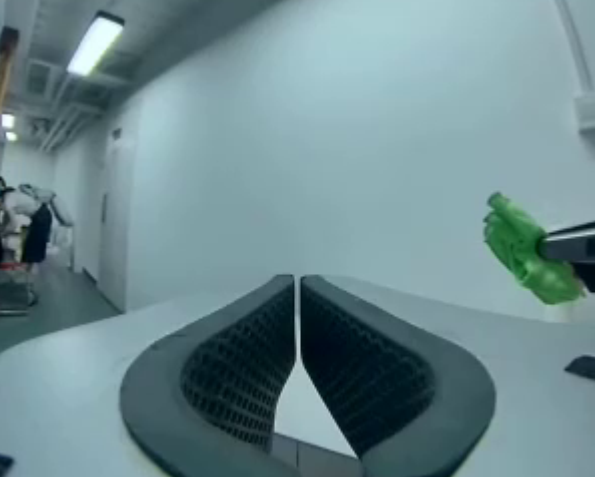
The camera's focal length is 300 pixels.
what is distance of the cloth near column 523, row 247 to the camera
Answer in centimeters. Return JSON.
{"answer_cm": 30.1}
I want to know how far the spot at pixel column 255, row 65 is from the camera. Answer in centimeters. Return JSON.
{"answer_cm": 131.9}
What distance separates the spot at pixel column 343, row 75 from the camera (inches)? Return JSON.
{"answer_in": 39.5}
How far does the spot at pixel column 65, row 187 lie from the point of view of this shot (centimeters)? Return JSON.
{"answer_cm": 414.4}
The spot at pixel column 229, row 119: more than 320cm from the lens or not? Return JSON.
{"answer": false}
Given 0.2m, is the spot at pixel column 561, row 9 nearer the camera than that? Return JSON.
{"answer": false}
